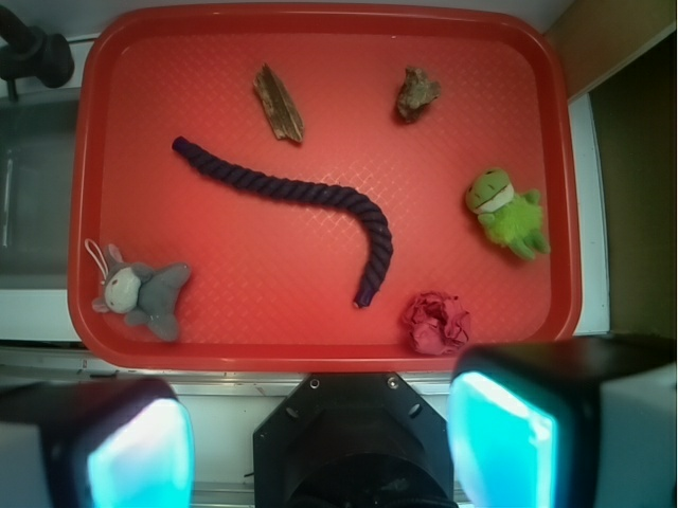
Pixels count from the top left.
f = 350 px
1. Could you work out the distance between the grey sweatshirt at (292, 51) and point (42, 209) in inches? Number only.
Not in view.
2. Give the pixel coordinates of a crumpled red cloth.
(436, 323)
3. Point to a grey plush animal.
(142, 292)
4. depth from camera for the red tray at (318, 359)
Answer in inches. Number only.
10.2
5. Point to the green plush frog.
(507, 214)
